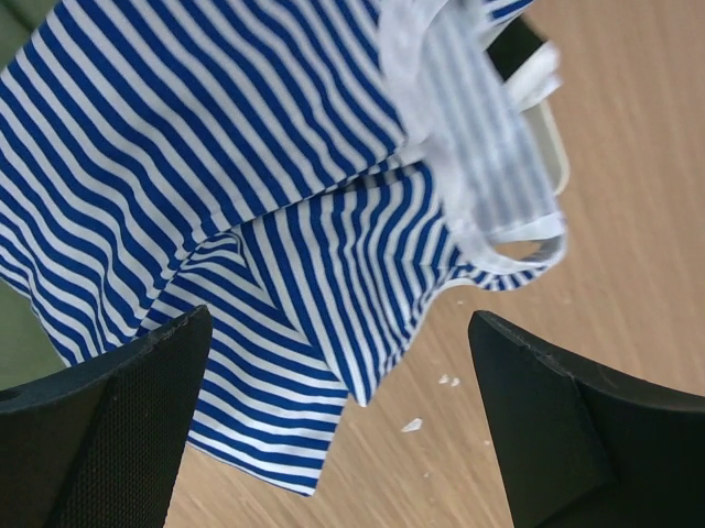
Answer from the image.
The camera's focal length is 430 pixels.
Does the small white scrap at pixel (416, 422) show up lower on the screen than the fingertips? Yes.
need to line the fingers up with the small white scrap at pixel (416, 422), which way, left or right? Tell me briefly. Confirmed: right.
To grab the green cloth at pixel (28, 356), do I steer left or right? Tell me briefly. Should be left.
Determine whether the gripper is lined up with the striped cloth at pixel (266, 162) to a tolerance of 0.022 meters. no
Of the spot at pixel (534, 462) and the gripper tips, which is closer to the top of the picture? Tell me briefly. The gripper tips are closer to the top edge than the spot at pixel (534, 462).
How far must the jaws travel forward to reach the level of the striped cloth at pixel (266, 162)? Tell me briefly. Roughly 0.061 meters.
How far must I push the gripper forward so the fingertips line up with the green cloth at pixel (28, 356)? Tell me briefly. Roughly 0.019 meters.
